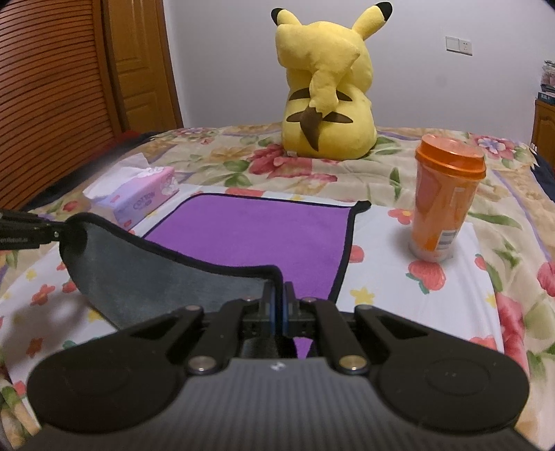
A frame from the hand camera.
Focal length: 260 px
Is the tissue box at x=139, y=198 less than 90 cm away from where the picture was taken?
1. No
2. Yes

2.

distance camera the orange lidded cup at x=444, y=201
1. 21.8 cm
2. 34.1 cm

1.

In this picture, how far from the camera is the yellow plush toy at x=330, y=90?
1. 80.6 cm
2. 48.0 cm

2.

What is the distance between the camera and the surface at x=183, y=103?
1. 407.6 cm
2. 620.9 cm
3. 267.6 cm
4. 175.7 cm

4.

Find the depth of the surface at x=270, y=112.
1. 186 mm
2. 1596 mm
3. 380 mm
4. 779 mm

2.

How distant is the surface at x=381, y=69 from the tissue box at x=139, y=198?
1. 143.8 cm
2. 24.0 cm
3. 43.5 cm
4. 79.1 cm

1.

